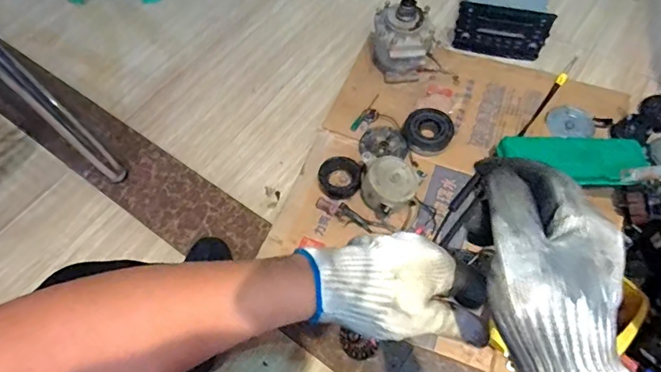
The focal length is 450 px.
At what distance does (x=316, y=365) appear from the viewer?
2.585 ft

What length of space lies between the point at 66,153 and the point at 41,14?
1.793ft

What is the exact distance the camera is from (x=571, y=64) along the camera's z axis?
1095 mm

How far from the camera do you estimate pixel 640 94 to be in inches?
40.85

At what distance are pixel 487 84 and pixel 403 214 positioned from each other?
405mm

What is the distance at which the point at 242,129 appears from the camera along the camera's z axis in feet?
3.432

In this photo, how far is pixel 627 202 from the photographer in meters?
0.847

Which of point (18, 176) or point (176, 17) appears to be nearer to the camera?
point (18, 176)

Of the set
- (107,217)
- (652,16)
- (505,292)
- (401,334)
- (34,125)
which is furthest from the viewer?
(652,16)

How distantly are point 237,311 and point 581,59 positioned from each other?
112.7cm

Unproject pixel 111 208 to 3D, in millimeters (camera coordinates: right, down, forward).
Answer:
(-452, 46, 948)

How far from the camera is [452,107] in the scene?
103.7 centimetres

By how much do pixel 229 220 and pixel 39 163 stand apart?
0.463 m

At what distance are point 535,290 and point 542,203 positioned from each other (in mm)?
54

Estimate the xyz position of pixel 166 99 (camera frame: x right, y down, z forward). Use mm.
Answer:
(-399, -211, 1111)

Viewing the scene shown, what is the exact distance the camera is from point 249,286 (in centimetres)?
31.1

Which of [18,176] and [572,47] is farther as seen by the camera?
[572,47]

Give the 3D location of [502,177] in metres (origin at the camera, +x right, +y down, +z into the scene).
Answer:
(0.107, -0.006, 0.280)

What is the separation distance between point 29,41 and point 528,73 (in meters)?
1.291

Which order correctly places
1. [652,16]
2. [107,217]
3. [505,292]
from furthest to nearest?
[652,16]
[107,217]
[505,292]

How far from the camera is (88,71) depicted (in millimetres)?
1167

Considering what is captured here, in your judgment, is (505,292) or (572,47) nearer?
(505,292)

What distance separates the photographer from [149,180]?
994 mm
